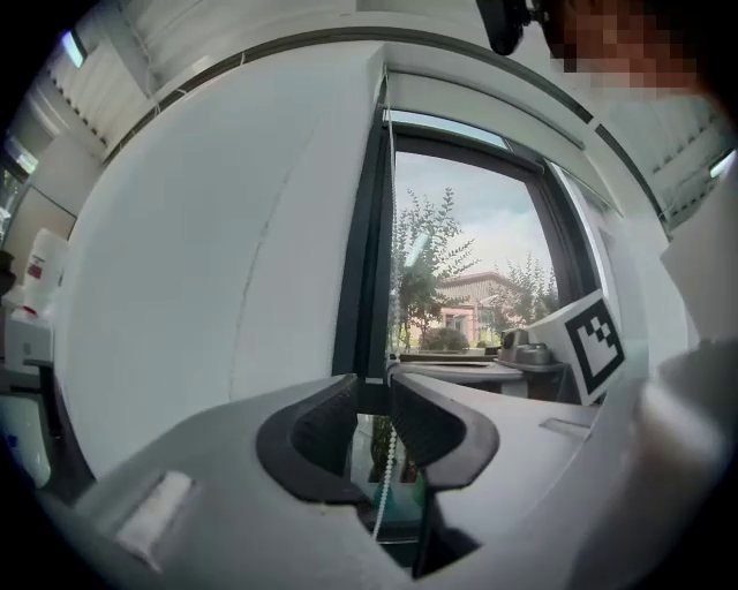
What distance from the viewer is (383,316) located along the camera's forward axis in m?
0.332

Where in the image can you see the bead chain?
(384,482)

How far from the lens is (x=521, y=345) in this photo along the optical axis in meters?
0.119

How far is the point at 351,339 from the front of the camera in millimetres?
285

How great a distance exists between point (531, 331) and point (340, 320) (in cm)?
26.0

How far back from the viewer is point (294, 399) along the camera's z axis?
2.47 inches

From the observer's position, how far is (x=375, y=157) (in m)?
0.388

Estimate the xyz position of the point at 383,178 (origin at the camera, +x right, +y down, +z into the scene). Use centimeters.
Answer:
(3.3, -29.9, 40.3)

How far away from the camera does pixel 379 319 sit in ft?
1.084

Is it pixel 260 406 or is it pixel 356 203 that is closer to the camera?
pixel 260 406

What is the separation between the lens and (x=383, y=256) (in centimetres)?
36.3

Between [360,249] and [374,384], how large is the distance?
258mm

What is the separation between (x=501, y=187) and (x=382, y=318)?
27.32 inches

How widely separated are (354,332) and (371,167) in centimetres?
39.2

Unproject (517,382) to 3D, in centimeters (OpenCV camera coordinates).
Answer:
(10.3, 6.3, 9.3)

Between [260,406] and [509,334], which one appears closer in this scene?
[260,406]

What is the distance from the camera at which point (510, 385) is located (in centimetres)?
9.4

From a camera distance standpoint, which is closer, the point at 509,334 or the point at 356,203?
the point at 509,334
